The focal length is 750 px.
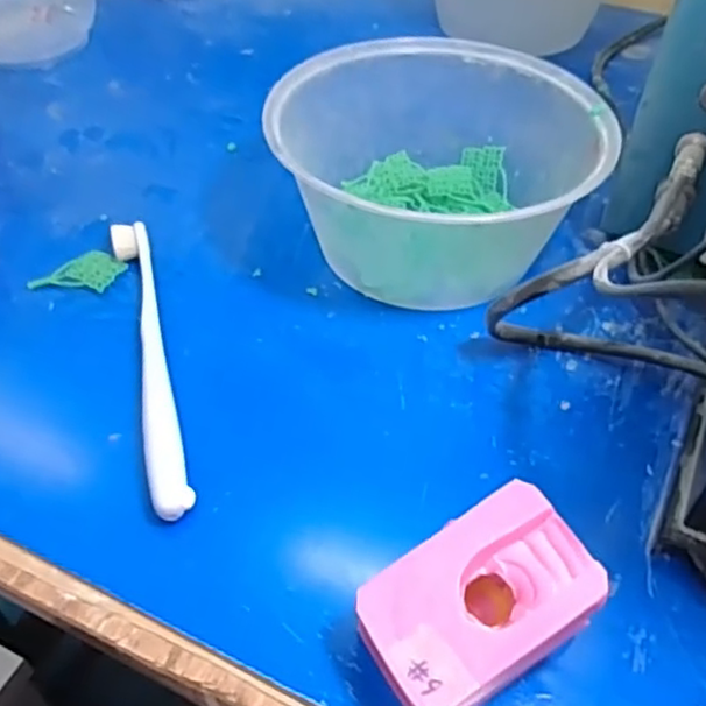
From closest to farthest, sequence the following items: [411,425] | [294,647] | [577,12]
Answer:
1. [294,647]
2. [411,425]
3. [577,12]

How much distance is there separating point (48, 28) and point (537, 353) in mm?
450

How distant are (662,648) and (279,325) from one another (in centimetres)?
21.4

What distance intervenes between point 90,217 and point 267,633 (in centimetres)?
26.6

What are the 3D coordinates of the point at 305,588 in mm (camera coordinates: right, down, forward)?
(-17, 87, 276)

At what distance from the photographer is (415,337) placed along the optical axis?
0.366 m

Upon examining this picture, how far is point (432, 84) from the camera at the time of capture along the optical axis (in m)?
0.430

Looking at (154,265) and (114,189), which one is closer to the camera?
(154,265)

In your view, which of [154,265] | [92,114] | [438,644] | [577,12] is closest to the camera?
[438,644]

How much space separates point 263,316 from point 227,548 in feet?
0.413

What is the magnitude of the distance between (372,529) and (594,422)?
113mm

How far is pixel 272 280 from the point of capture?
39.3 cm

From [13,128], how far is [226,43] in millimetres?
176

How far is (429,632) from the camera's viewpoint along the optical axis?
233 millimetres

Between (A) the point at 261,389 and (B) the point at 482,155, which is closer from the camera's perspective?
(A) the point at 261,389

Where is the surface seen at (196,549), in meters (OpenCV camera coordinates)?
(-0.060, 0.075, 0.285)

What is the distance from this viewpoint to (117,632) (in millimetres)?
266

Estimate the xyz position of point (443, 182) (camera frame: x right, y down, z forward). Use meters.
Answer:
(0.051, -0.097, 0.423)

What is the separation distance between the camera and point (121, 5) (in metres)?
0.610

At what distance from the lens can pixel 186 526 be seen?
11.46 inches

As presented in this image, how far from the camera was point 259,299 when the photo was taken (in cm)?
37.9

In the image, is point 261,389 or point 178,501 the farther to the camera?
point 261,389

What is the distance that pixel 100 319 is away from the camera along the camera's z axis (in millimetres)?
367
